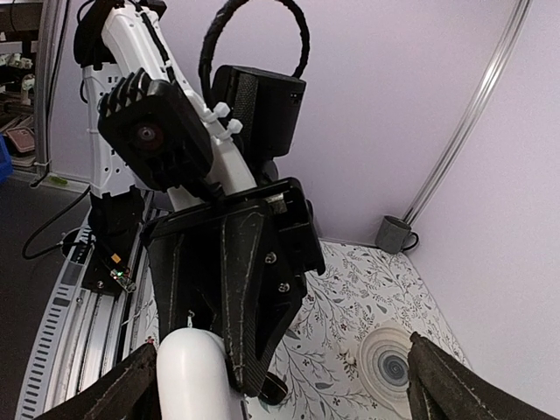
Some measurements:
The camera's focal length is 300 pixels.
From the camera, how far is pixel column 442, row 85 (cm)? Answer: About 64.0 cm from the camera.
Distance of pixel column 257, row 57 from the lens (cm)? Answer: That's 54.9 cm.
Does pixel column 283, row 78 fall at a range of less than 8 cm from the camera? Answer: No
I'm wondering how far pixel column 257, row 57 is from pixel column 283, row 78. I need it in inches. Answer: Roughly 16.5 in in a straight line.
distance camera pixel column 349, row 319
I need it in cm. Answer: Depth: 57.5 cm.
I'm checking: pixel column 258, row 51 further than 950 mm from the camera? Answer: No
